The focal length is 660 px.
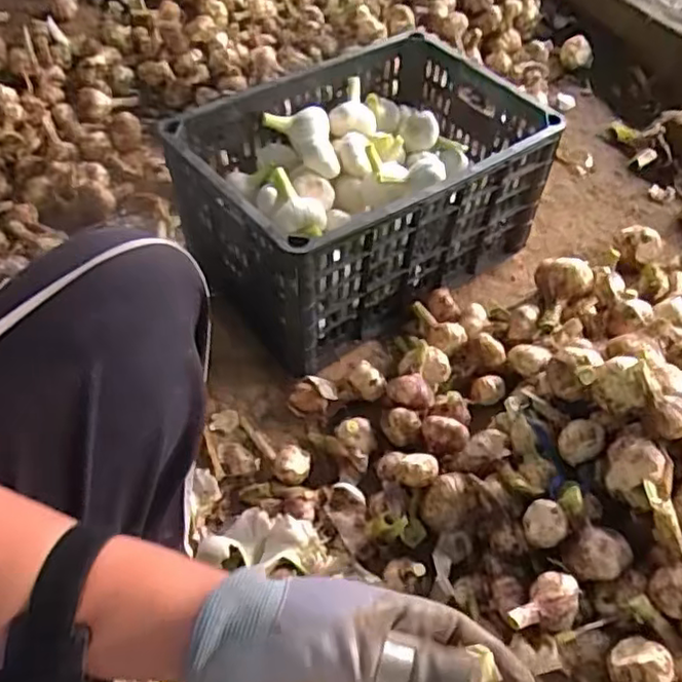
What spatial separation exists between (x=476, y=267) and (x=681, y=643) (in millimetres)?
555

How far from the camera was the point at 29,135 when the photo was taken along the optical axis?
1.097 meters

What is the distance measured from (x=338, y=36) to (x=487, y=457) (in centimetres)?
94.9

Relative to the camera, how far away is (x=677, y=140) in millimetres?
1162

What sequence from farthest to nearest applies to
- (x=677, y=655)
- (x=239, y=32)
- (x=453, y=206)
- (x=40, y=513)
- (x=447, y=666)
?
1. (x=239, y=32)
2. (x=453, y=206)
3. (x=677, y=655)
4. (x=40, y=513)
5. (x=447, y=666)

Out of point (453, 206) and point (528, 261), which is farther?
point (528, 261)

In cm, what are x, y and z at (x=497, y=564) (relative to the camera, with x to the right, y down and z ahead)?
(16.4, 23.3, 68.8)

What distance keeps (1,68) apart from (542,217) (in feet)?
3.424

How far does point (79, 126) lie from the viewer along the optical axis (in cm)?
114.8

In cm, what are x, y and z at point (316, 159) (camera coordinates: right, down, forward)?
(-3.2, -23.9, 86.9)

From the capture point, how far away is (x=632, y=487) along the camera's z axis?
2.102ft

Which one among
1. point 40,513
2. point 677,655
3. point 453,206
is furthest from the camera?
point 453,206

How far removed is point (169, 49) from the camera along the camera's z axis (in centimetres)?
121.5

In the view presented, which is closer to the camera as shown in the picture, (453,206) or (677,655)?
(677,655)

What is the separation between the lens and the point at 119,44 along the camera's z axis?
1.275m

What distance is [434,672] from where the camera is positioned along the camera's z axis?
276mm

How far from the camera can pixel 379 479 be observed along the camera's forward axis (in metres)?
0.758

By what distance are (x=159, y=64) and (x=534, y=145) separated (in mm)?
731

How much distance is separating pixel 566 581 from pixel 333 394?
0.342 meters

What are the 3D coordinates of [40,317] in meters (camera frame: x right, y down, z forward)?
(-0.178, -0.014, 0.390)

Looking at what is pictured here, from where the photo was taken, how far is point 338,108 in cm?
90.9

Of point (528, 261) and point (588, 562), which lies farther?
point (528, 261)
